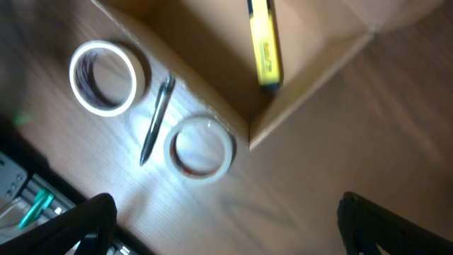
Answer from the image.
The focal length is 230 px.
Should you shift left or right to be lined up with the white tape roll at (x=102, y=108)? left
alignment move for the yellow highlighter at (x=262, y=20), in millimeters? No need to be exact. right: 40, then up: 73
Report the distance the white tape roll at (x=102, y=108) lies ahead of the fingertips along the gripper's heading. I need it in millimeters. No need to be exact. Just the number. 213
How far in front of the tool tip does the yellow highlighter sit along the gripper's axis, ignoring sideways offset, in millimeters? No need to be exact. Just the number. 202
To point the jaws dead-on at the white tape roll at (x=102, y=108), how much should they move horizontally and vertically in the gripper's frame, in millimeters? left: 163, then down: 33
